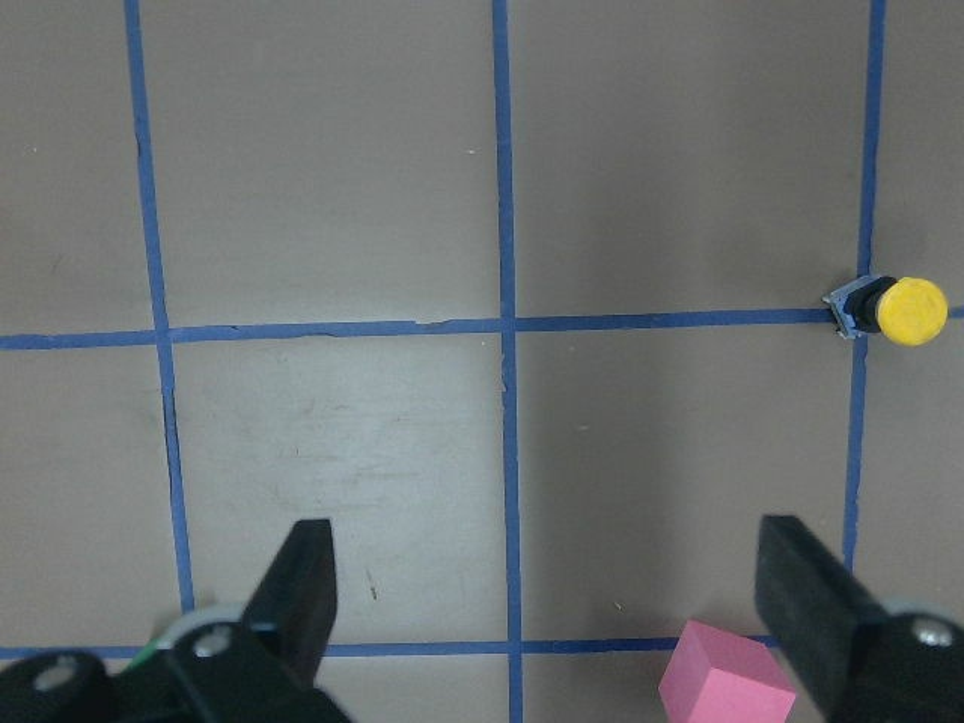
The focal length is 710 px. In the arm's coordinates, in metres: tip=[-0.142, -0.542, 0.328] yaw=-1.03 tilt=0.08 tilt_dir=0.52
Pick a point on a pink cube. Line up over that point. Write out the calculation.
Pink cube: at (725, 678)
Where the gripper would land: (521, 354)
Gap right in the image ≈ 0.129 m
Gap up in the image ≈ -0.206 m
Image right, in the arm's axes = (cos(yaw), sin(yaw)) = (cos(-1.03), sin(-1.03)) = (0.515, -0.857)
Image up, in the arm's axes = (-sin(yaw), cos(yaw)) = (0.857, 0.515)
Move = gap right · image right + gap up · image up = 0.129 · (0.515, -0.857) + (-0.206) · (0.857, 0.515) = (-0.110, -0.217) m
New position = tip + move = (-0.142, -0.542) + (-0.110, -0.217) = (-0.252, -0.759) m
Distance to move = √((-0.110)² + (-0.217)²) = 0.243 m
Lined up already (within 0.02 m)? 0.243 ≥ 0.02, so no
